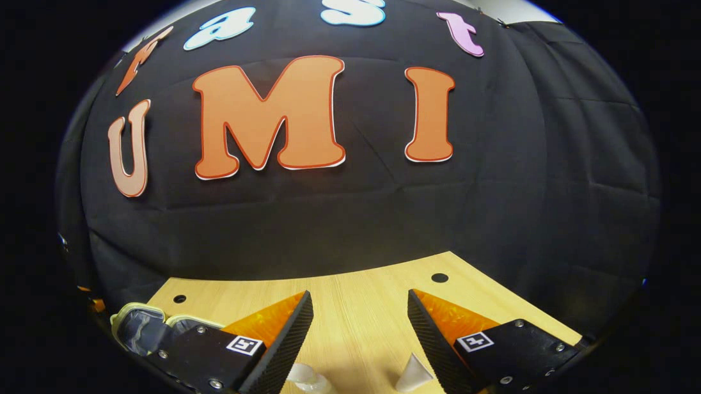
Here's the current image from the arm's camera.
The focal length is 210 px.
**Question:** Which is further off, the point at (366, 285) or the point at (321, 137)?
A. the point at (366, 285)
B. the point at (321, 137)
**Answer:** A

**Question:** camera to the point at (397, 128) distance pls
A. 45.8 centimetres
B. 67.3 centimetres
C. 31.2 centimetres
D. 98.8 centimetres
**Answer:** A

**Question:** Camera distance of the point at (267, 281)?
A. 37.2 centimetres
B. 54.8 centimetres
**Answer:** B

